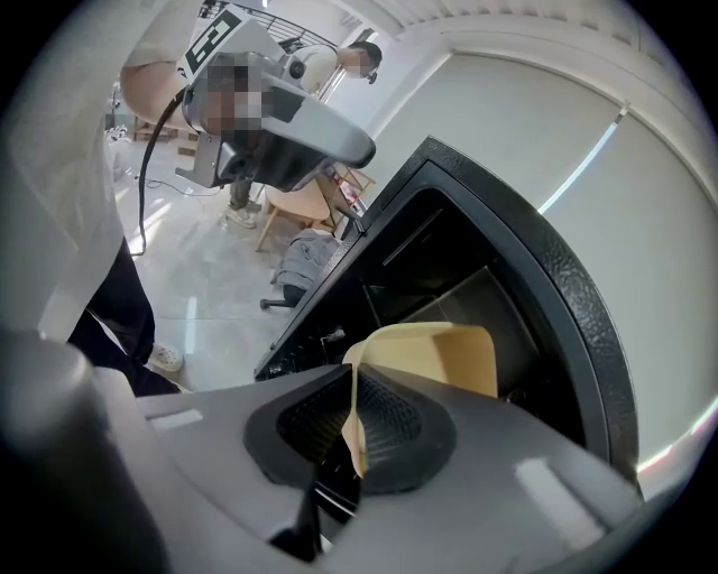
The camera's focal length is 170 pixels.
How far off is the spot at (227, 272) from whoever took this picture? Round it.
The spot at (227, 272) sits about 92 cm away.
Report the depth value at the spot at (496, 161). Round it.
The depth is 75 cm.
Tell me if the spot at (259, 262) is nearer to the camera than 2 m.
yes
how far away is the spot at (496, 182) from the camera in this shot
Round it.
Around 8 cm.
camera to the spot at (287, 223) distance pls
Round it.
Close to 142 cm.
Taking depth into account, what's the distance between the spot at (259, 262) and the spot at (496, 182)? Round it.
~125 cm
